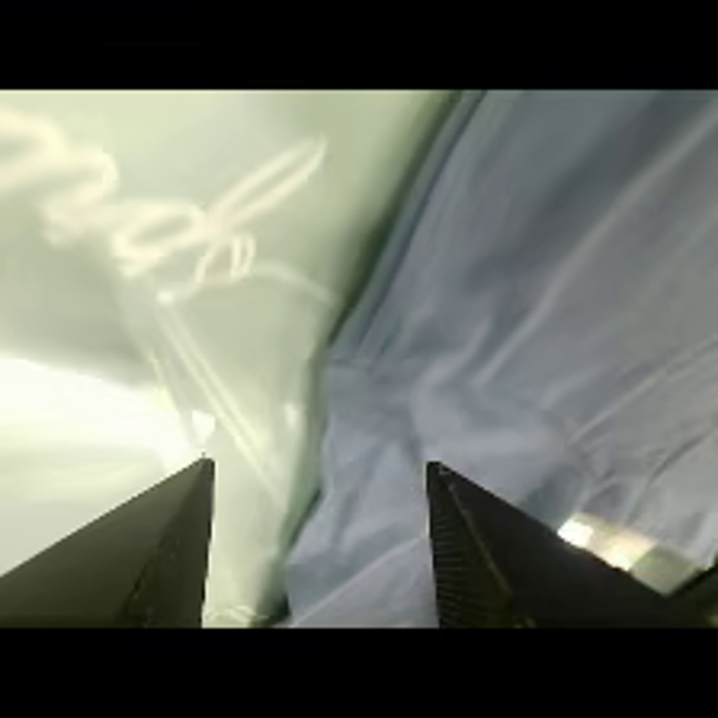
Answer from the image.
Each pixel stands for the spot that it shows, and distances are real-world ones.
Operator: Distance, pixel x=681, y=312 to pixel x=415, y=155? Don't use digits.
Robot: one hundred seventy-five millimetres
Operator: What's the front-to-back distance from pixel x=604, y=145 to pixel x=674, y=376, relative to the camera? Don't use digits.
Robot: one hundred forty-five millimetres
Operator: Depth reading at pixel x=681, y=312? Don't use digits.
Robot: three hundred nine millimetres
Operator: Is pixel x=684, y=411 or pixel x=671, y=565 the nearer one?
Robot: pixel x=684, y=411
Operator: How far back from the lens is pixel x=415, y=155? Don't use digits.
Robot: one hundred eighty-four millimetres
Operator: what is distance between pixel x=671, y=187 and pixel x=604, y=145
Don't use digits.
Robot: forty millimetres
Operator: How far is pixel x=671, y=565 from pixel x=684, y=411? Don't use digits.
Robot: three hundred three millimetres
